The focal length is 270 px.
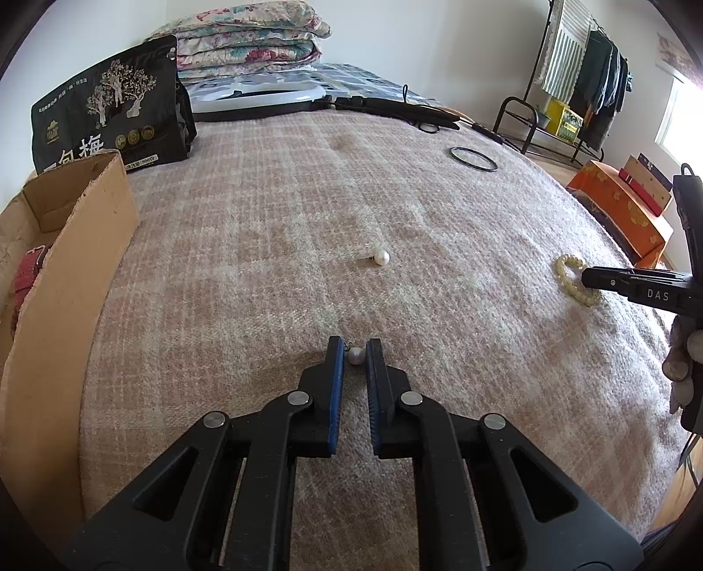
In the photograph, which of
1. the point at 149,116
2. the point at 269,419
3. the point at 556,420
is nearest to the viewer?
the point at 269,419

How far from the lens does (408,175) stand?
0.245m

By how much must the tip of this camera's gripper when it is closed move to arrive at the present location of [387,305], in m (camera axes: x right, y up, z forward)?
(0.019, 0.019, 0.014)

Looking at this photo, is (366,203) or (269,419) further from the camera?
(366,203)

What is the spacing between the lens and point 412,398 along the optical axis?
7.5cm

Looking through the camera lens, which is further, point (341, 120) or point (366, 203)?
point (341, 120)

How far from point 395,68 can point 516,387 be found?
70.18 inches

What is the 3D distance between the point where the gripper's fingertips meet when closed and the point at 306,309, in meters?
0.030

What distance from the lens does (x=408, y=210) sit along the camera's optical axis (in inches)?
8.16

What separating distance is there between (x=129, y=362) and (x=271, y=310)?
8.6cm

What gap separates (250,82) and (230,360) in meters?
0.849

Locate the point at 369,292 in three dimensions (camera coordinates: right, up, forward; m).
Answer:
(0.010, -0.009, 0.149)

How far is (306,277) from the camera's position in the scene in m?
0.150

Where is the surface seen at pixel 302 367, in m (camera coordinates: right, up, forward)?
(-0.023, -0.041, 0.116)

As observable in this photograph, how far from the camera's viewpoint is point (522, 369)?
12.7 centimetres

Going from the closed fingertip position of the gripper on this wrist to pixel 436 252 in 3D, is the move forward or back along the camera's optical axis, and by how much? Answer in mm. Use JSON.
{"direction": "forward", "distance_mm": 46}

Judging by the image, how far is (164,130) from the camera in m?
0.202

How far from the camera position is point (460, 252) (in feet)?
0.592

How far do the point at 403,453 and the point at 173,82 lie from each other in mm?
332

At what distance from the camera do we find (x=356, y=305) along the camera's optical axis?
14.2 cm

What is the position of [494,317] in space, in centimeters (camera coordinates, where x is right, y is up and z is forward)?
(8.7, -2.5, 14.8)

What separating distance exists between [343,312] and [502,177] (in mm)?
290

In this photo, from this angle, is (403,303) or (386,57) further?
(386,57)

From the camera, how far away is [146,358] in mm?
103

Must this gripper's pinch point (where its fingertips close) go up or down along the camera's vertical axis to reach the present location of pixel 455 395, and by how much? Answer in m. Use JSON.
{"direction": "down", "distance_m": 0.023}

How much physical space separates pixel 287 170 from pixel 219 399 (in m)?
0.196

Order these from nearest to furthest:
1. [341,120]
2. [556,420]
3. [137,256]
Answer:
[556,420], [137,256], [341,120]
